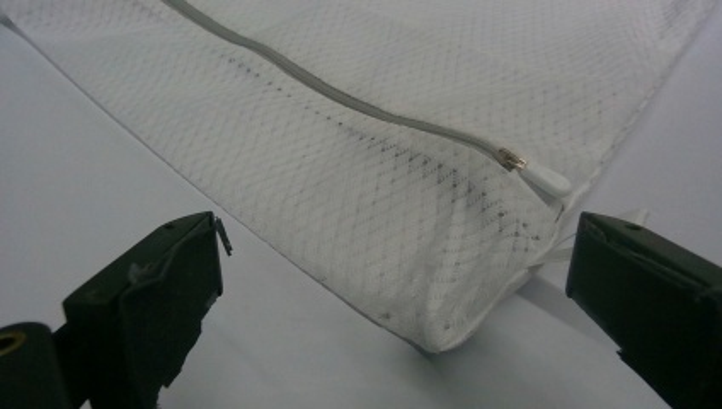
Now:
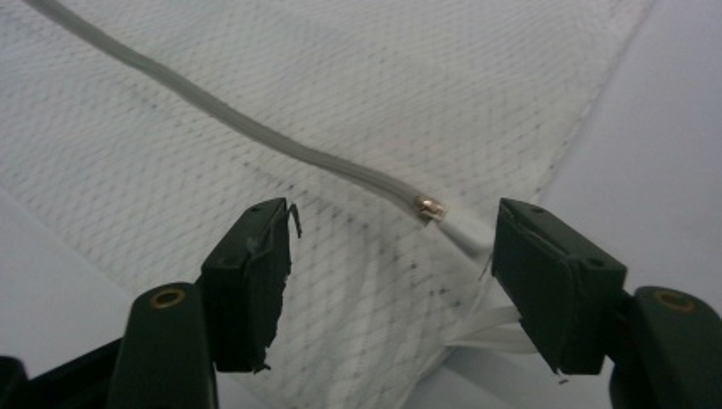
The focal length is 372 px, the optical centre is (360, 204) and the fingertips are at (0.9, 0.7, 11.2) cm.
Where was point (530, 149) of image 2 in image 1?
[594, 130]
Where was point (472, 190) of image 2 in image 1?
[545, 153]
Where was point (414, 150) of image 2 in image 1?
[492, 121]
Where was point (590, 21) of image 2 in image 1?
[642, 39]
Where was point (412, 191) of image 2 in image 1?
[496, 147]
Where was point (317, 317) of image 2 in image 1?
[410, 240]
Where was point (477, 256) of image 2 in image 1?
[553, 202]
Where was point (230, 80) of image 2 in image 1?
[324, 61]
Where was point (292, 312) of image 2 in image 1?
[387, 235]
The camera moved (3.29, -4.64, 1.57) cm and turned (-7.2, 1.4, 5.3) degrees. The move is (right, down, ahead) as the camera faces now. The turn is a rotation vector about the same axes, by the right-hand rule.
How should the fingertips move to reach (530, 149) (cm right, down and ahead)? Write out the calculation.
Same point in image 1: (594, 130)
Lens distortion: small
Corrected for the turn = (594, 130) rotated by (7.2, -1.4, -5.3) degrees = (580, 60)
Shift in y = 60 - 149 = -89 px
Pixels from centre = 60 - 204 = -144 px
Depth = (focal length * move down - pixels from centre * move ahead) / shift = (372 * (-4.64) - (-144) * 1.57) / (-89) = (-1726.08 - (-226.08)) / (-89) = -1500 / (-89) = 16.9 cm
Right of the camera = (x - centre x) * depth / focal length = (530 - 360) * 16.9 / 372 = 7.7 cm
Down from the camera = (y - centre y) * depth / focal length = (149 - 204) * 16.9 / 372 = -2.5 cm
From the fingertips = (right, down, depth) - fingertips = (7.7, -2.5, 16.9) - (0.9, 0.7, 11.2) = (6.8, -3.2, 5.7) cm
If I closed now, would that point be between the fingertips? no
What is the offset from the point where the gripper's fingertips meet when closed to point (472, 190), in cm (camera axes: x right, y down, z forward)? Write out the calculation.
Same point in image 1: (545, 153)
Lens distortion: small
Corrected for the turn = (545, 153) rotated by (7.2, -1.4, -5.3) degrees = (531, 88)
Shift in y = 88 - 190 = -102 px
Pixels from centre = 88 - 204 = -116 px
Depth = (focal length * move down - pixels from centre * move ahead) / shift = (372 * (-4.64) - (-116) * 1.57) / (-102) = (-1726.08 - (-182.12)) / (-102) = -1543.96 / (-102) = 15.1 cm
Right of the camera = (x - centre x) * depth / focal length = (472 - 360) * 15.1 / 372 = 4.5 cm
Down from the camera = (y - centre y) * depth / focal length = (190 - 204) * 15.1 / 372 = -0.6 cm
From the fingertips = (right, down, depth) - fingertips = (4.5, -0.6, 15.1) - (0.9, 0.7, 11.2) = (3.6, -1.3, 3.9) cm
If I closed now, would that point be between the fingertips? no
